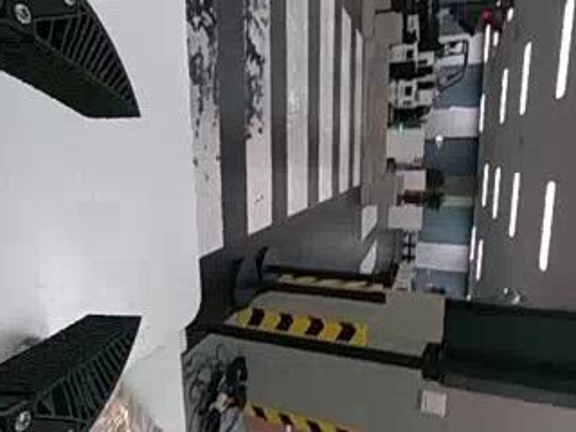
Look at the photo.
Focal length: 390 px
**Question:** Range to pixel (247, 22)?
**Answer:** 2.37 m

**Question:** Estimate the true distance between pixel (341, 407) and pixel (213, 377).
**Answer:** 0.78 m

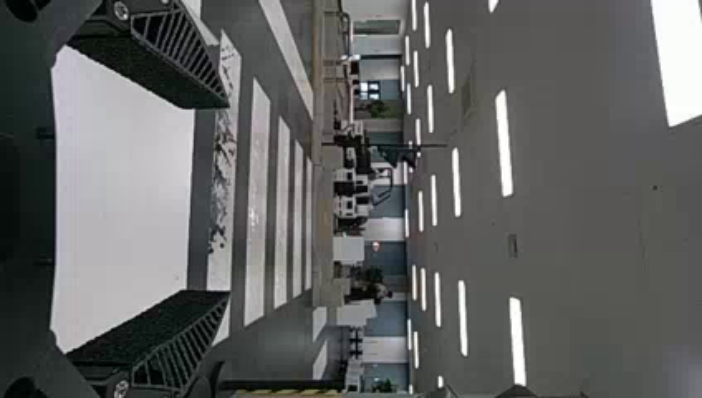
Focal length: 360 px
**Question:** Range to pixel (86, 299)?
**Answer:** 0.42 m

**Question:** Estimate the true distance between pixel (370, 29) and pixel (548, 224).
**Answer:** 11.55 m

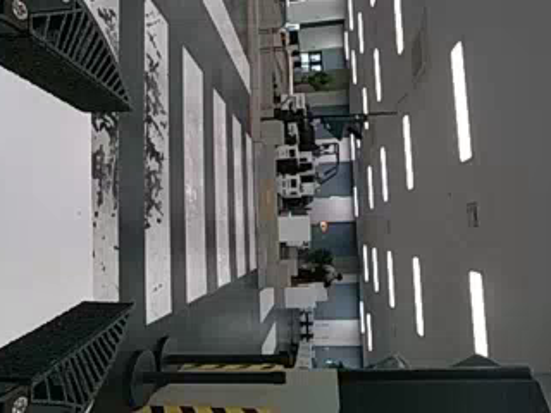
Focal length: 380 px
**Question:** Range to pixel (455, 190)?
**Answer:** 4.36 m

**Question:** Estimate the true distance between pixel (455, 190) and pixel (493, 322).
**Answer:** 1.52 m

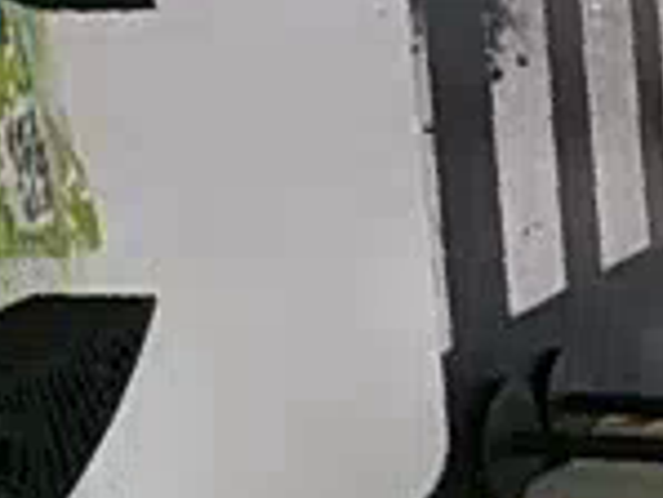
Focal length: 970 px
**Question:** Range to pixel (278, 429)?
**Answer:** 0.51 m

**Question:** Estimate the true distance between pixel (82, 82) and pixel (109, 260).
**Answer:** 0.07 m

